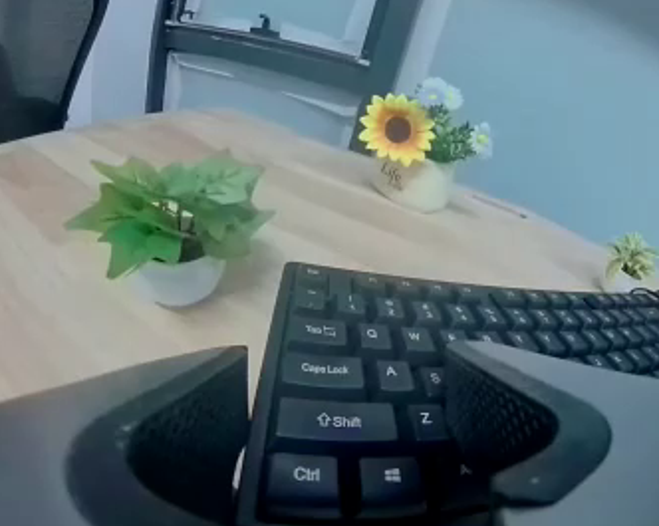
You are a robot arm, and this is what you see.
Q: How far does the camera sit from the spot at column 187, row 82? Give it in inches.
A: Around 40.9 inches
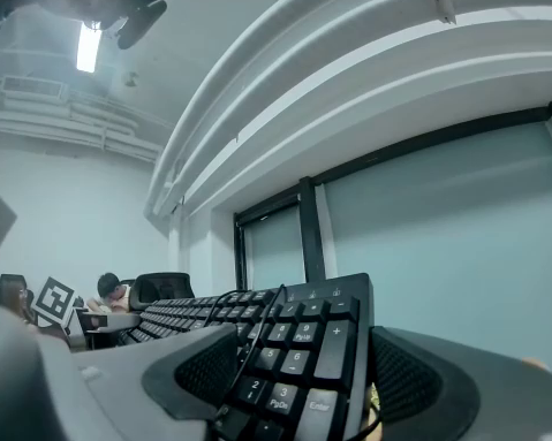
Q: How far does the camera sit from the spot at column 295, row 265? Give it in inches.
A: Around 50.0 inches
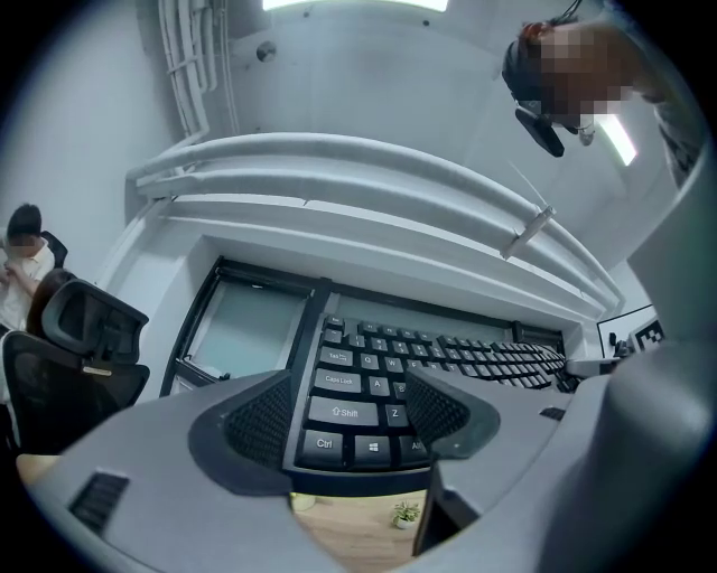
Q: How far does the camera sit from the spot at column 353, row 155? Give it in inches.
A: Around 23.2 inches
